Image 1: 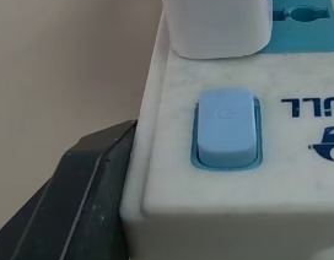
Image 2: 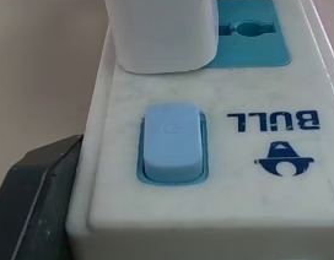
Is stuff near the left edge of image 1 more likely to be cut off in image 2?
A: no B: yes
B
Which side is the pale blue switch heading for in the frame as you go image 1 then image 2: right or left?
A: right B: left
B
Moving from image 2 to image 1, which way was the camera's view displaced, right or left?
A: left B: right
A
